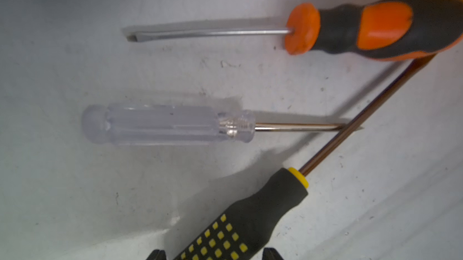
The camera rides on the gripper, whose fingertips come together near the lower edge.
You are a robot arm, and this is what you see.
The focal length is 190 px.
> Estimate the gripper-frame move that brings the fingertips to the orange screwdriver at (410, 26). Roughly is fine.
3 inches right / 4 inches up / 1 inch forward
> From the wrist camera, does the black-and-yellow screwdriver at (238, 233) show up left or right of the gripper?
right
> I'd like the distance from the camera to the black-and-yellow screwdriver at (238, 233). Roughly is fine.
3 inches
